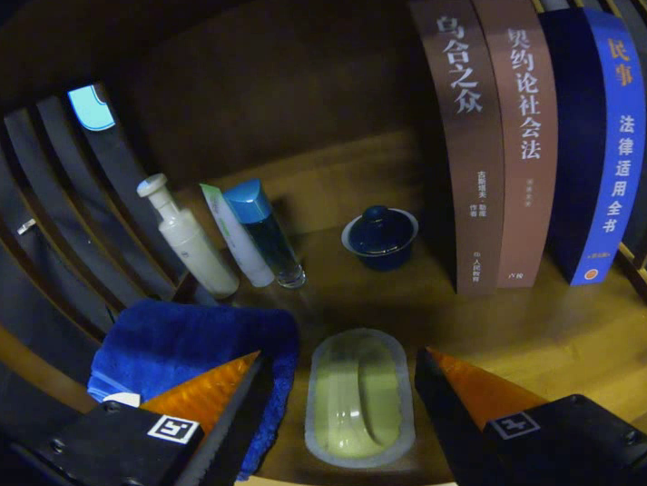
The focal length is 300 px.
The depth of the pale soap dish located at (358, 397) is 0.172 meters.
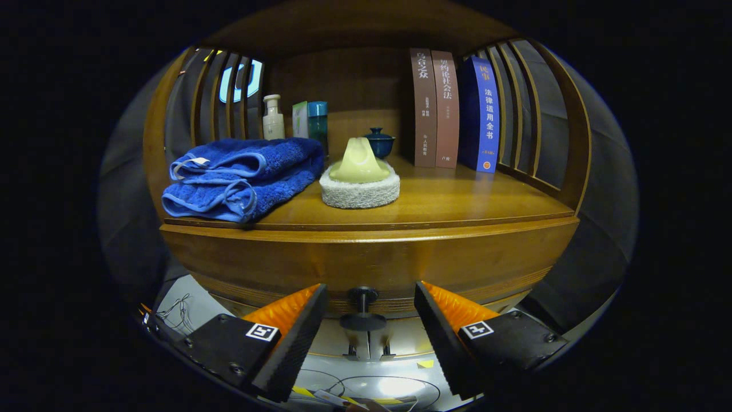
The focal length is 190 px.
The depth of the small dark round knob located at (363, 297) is 0.126 meters.
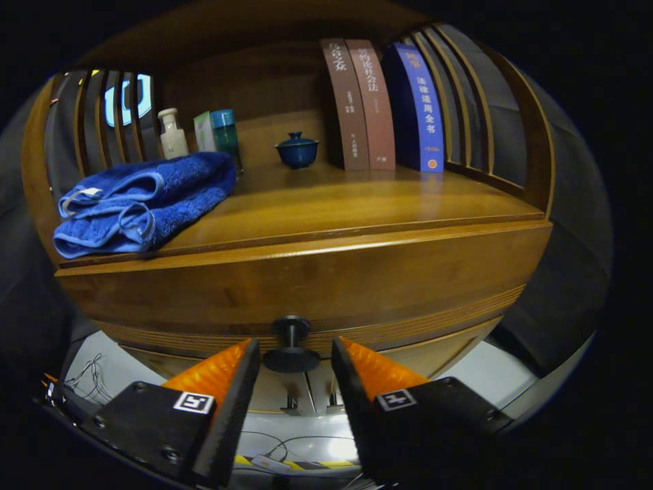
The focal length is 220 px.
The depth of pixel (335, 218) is 0.145 meters.
